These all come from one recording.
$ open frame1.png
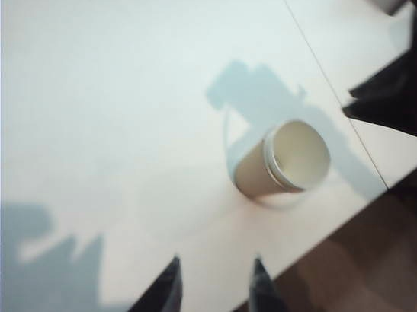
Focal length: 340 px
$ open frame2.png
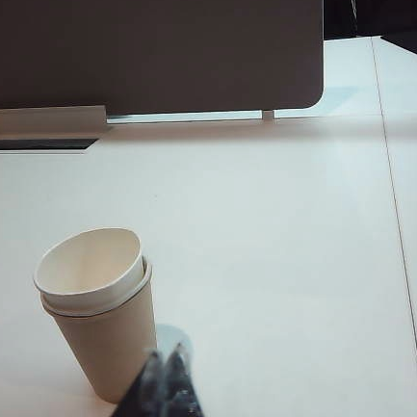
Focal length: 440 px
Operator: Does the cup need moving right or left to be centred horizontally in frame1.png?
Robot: left
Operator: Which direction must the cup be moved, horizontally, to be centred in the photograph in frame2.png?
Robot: right
